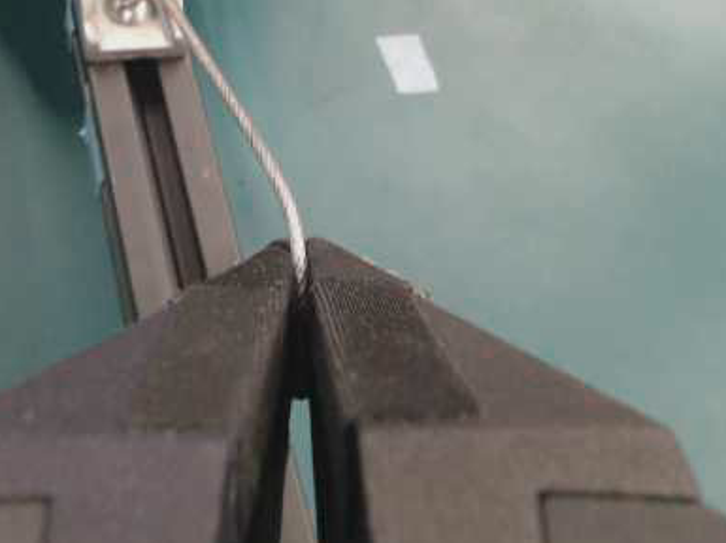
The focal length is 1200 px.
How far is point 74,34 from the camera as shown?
0.768 ft

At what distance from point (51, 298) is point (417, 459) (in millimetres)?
178

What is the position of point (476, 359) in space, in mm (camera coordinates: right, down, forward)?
(8, 6, 85)

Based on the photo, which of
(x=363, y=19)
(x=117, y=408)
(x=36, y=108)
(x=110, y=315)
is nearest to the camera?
(x=117, y=408)

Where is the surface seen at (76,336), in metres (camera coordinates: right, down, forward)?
(-0.055, 0.013, 0.227)

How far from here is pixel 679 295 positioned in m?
0.26

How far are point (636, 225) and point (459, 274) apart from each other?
4.4 cm

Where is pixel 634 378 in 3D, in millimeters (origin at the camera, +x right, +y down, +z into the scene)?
(27, 10, 122)

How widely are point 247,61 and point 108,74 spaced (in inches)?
2.45

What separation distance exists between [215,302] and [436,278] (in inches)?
5.89

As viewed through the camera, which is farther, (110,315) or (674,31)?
(674,31)

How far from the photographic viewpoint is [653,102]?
0.951ft

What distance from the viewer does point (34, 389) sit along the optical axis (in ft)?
0.25

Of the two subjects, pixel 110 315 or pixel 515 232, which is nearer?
pixel 110 315

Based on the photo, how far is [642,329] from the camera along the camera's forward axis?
0.417 ft

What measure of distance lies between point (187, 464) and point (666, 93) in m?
0.25

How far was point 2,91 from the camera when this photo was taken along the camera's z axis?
0.838ft

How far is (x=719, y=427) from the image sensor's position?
0.10m

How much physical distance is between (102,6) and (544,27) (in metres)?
0.12

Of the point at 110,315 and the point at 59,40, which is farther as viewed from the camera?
the point at 59,40

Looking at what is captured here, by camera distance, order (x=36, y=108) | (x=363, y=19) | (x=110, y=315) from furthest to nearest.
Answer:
1. (x=363, y=19)
2. (x=36, y=108)
3. (x=110, y=315)

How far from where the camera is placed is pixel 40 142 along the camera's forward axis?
25.0 centimetres

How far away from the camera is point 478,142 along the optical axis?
27.3 centimetres
